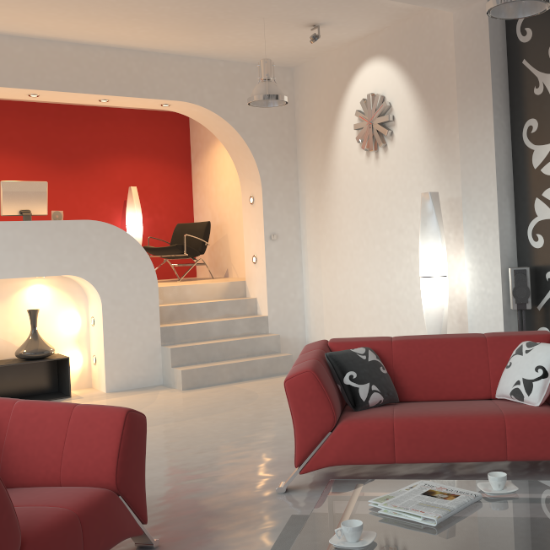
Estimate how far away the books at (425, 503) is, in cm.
297.8
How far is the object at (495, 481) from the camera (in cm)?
311.4
